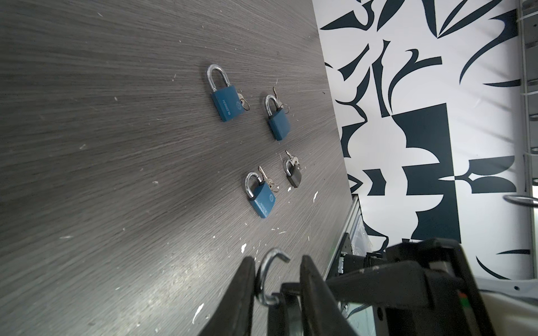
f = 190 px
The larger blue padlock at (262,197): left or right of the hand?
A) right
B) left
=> B
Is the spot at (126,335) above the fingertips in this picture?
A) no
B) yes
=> A
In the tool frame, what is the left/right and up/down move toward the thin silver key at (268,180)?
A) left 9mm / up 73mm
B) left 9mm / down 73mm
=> B
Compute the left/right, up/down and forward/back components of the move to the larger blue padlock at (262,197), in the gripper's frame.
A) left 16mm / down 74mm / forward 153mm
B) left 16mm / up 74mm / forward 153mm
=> A
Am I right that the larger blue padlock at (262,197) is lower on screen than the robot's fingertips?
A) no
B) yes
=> A
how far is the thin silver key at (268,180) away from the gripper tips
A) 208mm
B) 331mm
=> A
